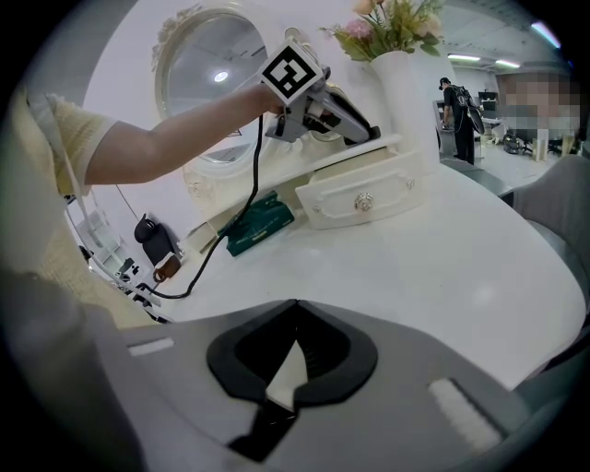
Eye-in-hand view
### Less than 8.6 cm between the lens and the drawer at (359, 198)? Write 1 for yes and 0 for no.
0

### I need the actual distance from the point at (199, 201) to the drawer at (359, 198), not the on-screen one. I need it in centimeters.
62.5 cm.

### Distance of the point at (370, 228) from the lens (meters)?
0.171 m.

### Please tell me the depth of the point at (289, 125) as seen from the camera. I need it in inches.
7.8 in.

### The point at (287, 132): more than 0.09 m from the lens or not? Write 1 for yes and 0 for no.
1

